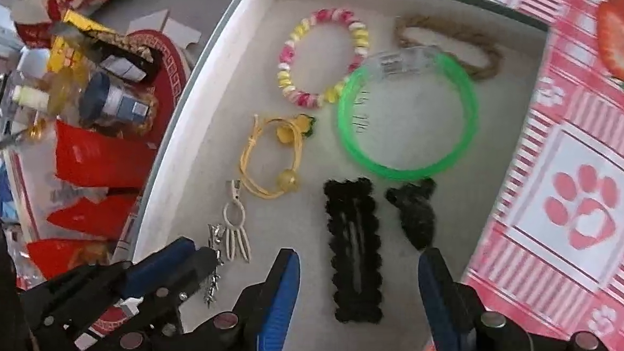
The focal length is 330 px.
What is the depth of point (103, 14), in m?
1.398
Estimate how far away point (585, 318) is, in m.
0.138
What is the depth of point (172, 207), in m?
0.233
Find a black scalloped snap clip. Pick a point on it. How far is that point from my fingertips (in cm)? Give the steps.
Where the fingertips would meet: at (360, 265), depth ~ 12.9 cm
Black scalloped snap clip: at (352, 221), depth ~ 17.9 cm
Forward = object depth - fingertip depth = 17.9 - 12.9 = 5.0 cm
Right of the fingertips ~ -0.4 cm
Down from the fingertips ~ -1.1 cm
Straight-line distance = sqrt(forward**2 + right**2 + down**2) = sqrt(5.0**2 + (-0.4)**2 + (-1.1)**2) = 5.1 cm
